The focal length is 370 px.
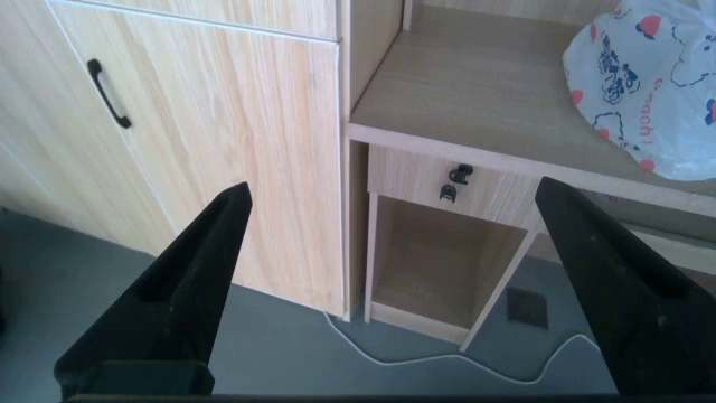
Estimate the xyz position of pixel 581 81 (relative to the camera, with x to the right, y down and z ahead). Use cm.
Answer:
(33.4, -19.7, 54.4)

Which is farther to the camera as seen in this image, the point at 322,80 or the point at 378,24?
the point at 378,24

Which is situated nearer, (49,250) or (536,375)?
(536,375)

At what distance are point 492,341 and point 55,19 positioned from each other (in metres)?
1.170

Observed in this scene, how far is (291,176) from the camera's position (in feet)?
2.116

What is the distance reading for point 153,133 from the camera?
667 millimetres

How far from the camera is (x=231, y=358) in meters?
0.988

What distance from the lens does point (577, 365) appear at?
0.991m

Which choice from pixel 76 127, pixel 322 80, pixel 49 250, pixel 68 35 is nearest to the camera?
pixel 322 80

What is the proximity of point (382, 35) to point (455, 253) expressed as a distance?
664mm

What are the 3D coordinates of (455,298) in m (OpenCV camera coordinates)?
(0.261, 0.232, 0.984)

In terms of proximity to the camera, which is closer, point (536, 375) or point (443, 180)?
point (443, 180)

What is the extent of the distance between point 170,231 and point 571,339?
112.6 centimetres

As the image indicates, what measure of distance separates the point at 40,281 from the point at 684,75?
154.9 cm

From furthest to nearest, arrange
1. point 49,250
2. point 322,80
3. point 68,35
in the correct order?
point 49,250
point 68,35
point 322,80

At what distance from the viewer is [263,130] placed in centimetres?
58.6

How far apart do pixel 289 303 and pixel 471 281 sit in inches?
20.85

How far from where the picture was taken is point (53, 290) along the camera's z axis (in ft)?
3.585

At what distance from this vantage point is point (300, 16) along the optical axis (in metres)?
0.440

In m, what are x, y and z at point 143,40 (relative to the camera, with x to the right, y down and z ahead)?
(-0.315, -0.251, 0.529)

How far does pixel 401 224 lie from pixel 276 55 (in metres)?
0.723

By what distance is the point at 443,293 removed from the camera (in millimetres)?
990

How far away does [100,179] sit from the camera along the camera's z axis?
0.846 metres
